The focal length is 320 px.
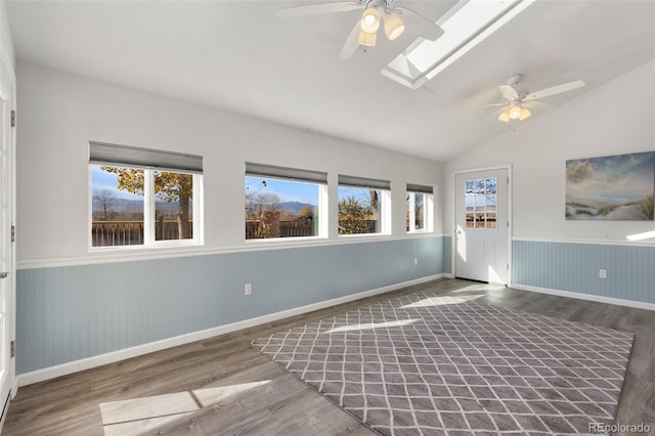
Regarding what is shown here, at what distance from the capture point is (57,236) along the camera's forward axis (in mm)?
2426

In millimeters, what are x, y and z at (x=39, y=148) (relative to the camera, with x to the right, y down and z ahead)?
(-2138, -513, 2359)

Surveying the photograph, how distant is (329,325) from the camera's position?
345cm

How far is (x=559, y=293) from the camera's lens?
187 inches

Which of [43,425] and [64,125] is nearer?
[43,425]

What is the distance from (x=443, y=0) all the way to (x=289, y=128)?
203 centimetres

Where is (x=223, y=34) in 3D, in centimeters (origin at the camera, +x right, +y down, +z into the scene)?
(-75, -132, 229)

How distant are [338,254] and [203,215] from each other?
1.90 m

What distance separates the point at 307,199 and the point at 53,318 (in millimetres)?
2740

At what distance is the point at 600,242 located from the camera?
442 cm

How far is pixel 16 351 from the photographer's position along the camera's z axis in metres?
2.26

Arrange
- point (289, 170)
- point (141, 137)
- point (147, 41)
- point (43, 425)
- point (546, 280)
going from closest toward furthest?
point (43, 425), point (147, 41), point (141, 137), point (289, 170), point (546, 280)

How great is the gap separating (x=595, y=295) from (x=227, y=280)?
495 cm

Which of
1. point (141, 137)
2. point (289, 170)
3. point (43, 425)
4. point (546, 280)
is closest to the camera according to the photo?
point (43, 425)

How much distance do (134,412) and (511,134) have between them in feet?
19.4

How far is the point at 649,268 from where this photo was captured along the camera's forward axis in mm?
4074

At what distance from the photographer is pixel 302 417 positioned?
1931mm

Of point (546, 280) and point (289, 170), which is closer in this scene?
point (289, 170)

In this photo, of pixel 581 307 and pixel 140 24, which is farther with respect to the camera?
pixel 581 307

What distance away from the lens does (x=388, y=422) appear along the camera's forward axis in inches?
73.8

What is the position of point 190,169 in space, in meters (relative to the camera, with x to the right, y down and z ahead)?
(-1.31, -0.47, 3.06)

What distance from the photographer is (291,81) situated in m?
2.95

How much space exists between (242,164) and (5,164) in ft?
5.89
